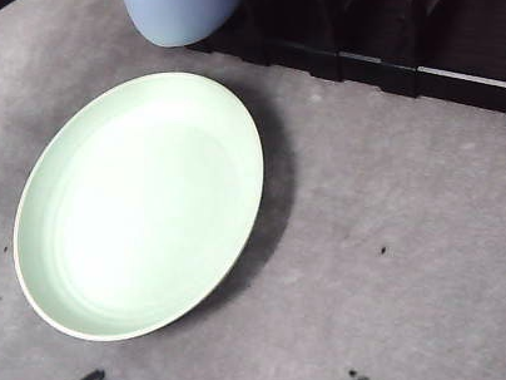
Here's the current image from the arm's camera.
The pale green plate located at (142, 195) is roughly 19.6 centimetres across.
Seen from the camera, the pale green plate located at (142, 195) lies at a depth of 41.5 centimetres.
